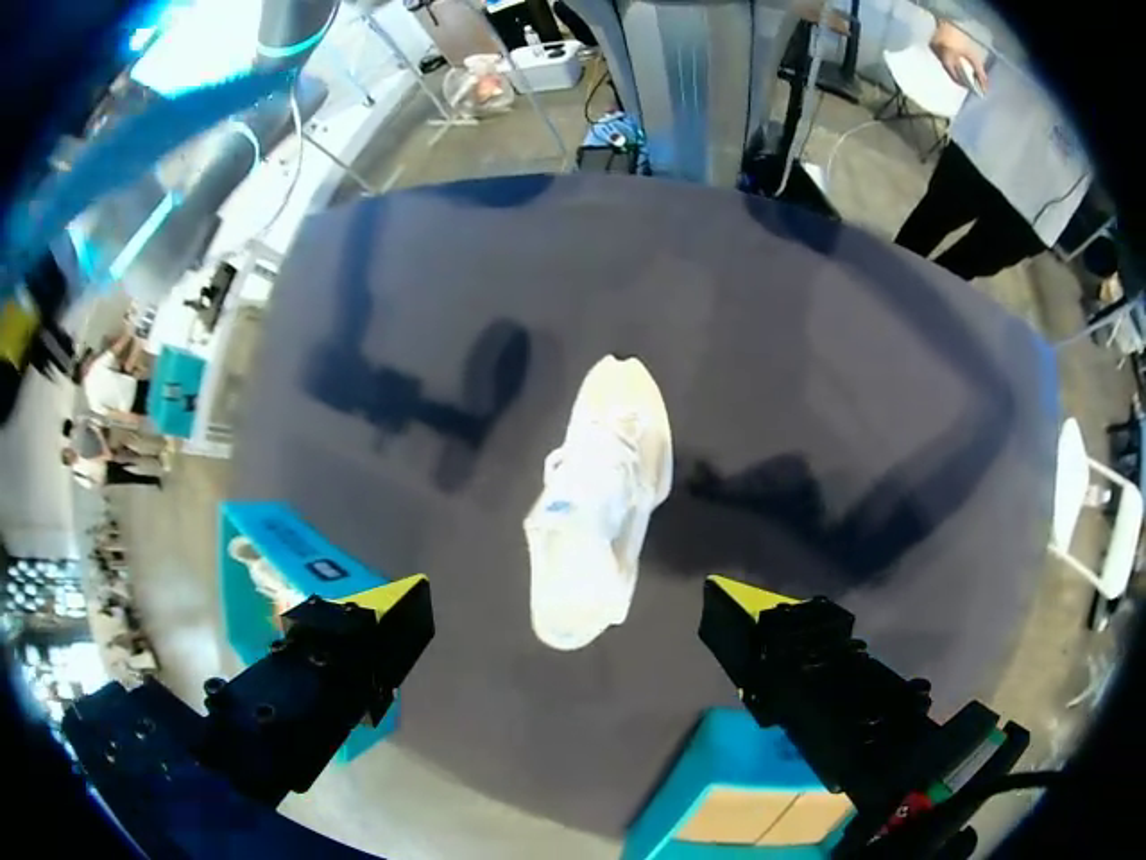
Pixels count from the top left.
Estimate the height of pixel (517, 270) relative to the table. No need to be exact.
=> 0 centimetres
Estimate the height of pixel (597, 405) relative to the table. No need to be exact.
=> 7 centimetres
